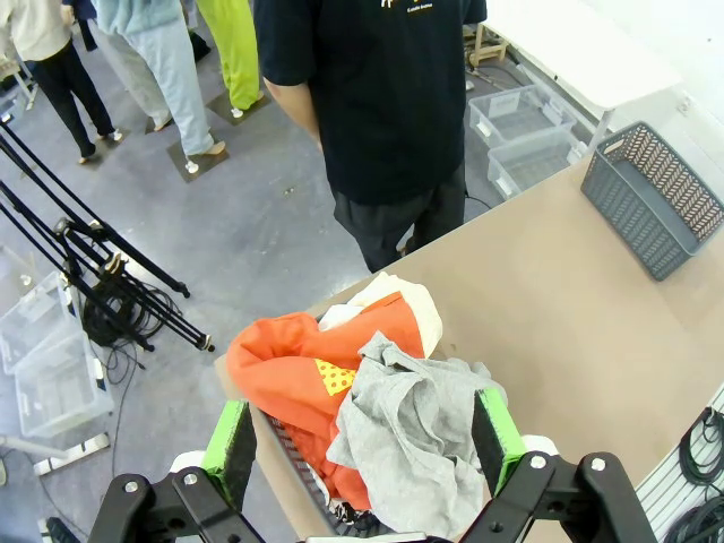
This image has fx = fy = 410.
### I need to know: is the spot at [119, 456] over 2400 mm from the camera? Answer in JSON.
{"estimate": false}

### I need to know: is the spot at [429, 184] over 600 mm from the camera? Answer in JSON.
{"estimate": true}

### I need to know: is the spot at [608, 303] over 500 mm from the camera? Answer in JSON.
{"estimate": true}

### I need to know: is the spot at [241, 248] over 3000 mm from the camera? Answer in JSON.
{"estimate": false}

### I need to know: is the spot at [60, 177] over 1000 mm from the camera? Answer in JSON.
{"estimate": true}

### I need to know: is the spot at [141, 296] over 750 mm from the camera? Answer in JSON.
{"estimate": true}

